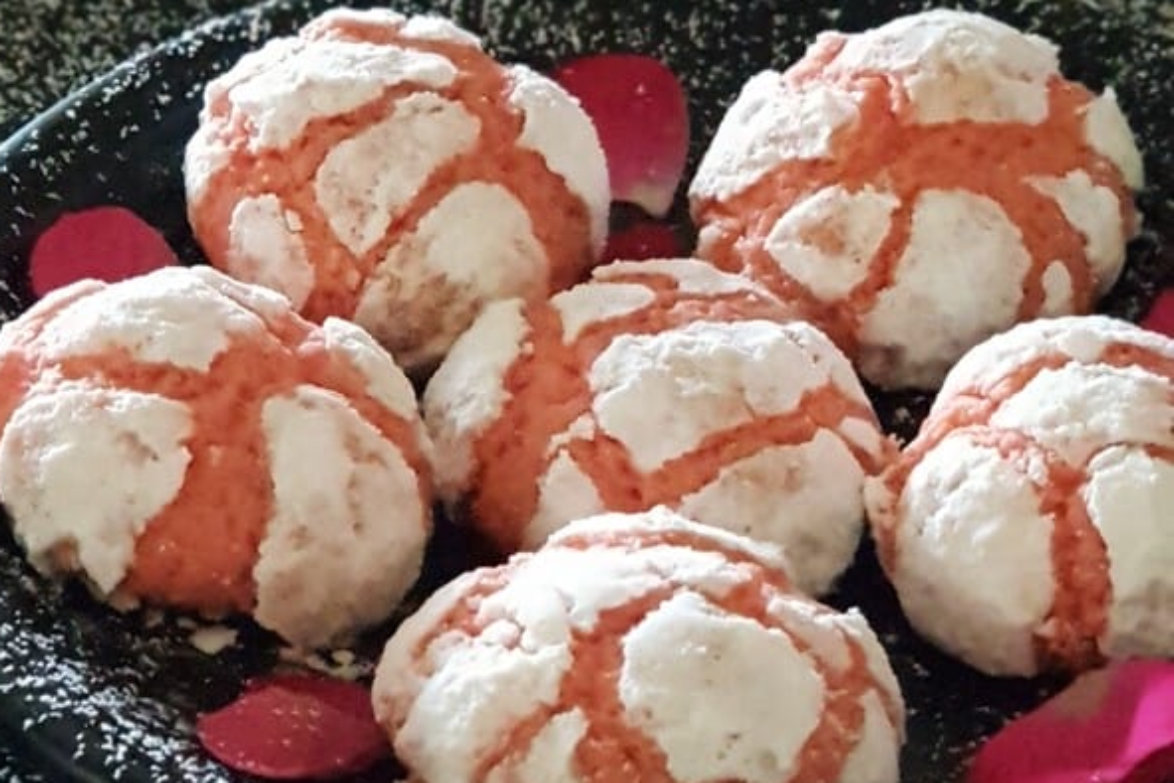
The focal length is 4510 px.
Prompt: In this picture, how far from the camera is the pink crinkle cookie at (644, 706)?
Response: Roughly 16.7 inches.

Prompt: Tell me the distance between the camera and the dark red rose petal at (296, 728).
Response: Roughly 17.2 inches.

